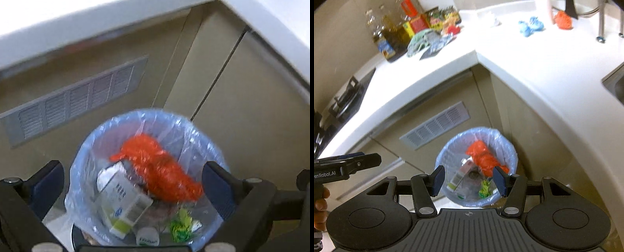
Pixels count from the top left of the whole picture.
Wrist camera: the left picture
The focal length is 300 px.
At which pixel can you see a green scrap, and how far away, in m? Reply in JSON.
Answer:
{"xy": [181, 225], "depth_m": 0.440}

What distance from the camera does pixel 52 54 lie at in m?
0.29

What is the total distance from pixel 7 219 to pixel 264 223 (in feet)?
0.24

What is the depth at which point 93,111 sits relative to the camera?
45.4 cm

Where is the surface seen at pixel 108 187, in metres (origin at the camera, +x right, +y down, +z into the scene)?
(-0.068, 0.094, 0.436)

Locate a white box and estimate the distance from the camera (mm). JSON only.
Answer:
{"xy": [124, 199], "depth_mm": 414}

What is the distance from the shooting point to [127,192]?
16.47 inches

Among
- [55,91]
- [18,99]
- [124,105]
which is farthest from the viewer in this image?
[124,105]

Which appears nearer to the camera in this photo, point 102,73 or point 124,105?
point 102,73

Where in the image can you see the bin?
(141,180)

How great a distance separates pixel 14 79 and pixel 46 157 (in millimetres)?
219

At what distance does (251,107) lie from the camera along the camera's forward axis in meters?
0.45

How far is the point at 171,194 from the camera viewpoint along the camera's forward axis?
468 mm

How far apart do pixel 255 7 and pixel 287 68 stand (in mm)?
93

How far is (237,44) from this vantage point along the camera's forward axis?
1.373 ft

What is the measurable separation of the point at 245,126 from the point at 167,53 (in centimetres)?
17.7

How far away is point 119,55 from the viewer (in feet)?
1.25

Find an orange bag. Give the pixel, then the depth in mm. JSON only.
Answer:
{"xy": [162, 164], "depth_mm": 479}

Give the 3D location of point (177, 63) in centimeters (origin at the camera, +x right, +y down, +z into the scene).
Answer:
(4.1, -10.9, 51.4)

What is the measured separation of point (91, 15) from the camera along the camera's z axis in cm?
25.3
